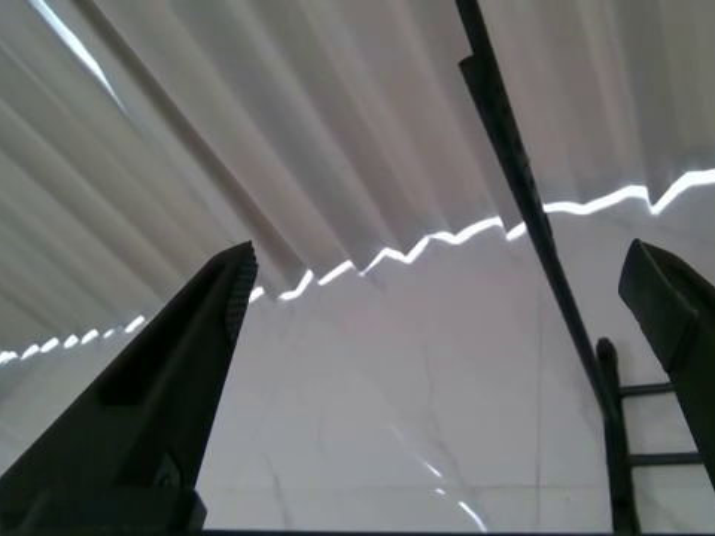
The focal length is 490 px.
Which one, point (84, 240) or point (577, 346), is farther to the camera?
point (84, 240)

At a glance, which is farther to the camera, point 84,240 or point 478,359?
point 84,240

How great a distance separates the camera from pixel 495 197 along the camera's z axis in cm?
136.5

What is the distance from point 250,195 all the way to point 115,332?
1074 mm

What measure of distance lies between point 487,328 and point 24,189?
162.6 cm

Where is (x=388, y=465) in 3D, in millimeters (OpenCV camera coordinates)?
(69, 445, 1085)

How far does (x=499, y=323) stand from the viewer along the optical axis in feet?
3.910

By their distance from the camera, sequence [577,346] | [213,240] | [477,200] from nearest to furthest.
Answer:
1. [577,346]
2. [477,200]
3. [213,240]

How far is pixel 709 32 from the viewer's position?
987 millimetres

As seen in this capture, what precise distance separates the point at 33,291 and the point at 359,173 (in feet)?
5.290

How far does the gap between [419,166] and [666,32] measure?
659 millimetres

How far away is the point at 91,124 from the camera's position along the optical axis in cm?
151.0

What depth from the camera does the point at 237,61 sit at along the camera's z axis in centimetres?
124.1

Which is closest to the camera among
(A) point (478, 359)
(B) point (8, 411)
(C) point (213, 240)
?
(A) point (478, 359)

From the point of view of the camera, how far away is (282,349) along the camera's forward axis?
1.546m

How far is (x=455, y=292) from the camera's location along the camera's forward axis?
133.6 cm

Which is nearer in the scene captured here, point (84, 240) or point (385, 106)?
point (385, 106)

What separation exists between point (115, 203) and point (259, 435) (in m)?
0.950

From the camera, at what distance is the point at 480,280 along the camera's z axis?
1.319 metres

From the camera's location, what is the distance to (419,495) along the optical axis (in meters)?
0.995

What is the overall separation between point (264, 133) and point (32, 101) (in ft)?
2.349

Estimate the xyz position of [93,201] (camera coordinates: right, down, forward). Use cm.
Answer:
(-89.9, -22.6, 172.8)

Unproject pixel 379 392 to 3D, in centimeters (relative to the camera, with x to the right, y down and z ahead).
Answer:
(5.5, 32.0, 124.2)
